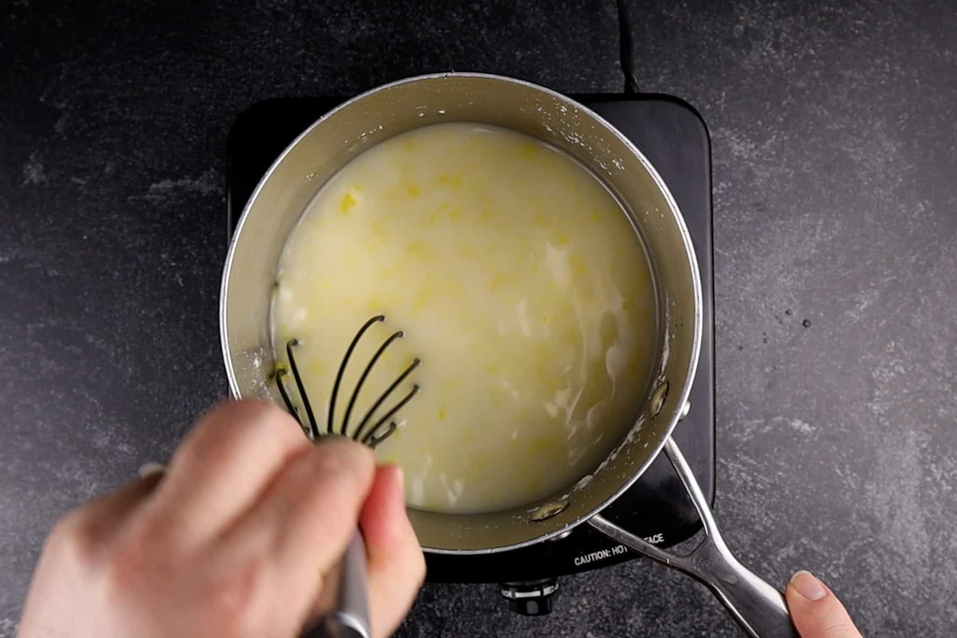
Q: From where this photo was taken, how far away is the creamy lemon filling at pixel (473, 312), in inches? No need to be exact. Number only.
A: 20
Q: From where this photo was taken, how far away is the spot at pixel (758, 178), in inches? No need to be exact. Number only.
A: 22
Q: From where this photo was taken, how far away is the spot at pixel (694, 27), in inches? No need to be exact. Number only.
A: 22
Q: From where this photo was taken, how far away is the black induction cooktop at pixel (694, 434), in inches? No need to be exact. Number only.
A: 20
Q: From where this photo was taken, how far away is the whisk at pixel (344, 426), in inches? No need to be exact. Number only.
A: 19
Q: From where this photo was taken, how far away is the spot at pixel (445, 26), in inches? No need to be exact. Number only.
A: 22
